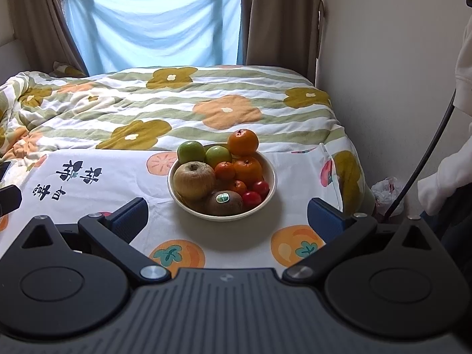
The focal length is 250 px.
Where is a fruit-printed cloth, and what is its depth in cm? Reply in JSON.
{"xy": [74, 183], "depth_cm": 46.5}
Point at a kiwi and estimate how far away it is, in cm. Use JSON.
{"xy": [225, 203], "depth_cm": 38.3}
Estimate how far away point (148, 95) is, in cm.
119.2
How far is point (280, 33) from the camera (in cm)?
145.5
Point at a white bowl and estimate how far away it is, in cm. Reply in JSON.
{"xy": [269, 174], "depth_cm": 46.2}
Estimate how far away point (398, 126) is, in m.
0.763
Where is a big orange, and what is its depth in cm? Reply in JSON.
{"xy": [243, 142], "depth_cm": 46.6}
